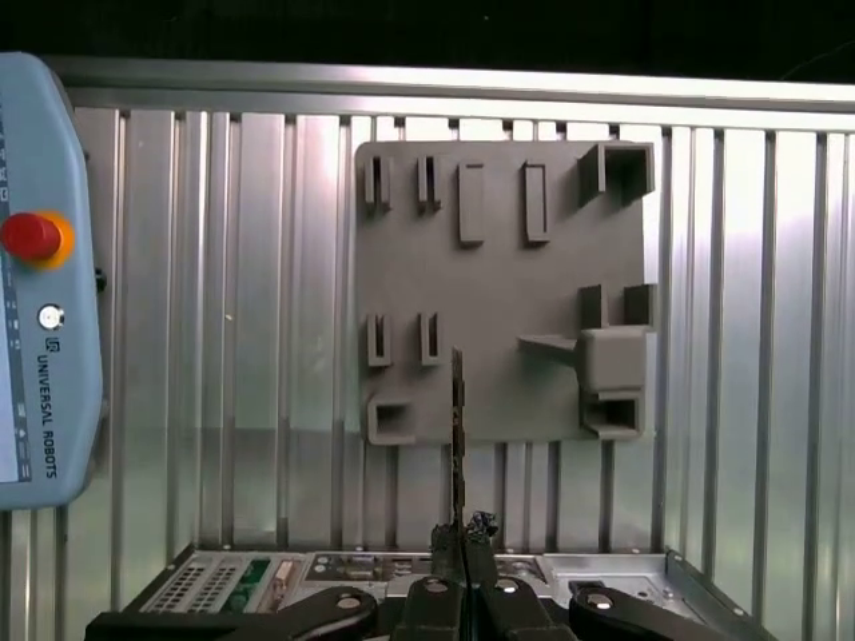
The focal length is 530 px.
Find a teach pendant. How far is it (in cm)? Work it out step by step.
Position in the image: (40, 295)
Endpoints: (51, 71), (51, 506)
Apparent size = 506 - 71 = 435 px
Real size ≈ 28.1 cm
Depth = focal length × real size / apparent size = 530 × 28.1 / 435 = 34.2 cm
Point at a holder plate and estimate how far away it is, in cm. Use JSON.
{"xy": [494, 295], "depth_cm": 37.8}
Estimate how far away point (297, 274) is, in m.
0.38
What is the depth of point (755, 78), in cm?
117.2
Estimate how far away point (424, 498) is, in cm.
38.6
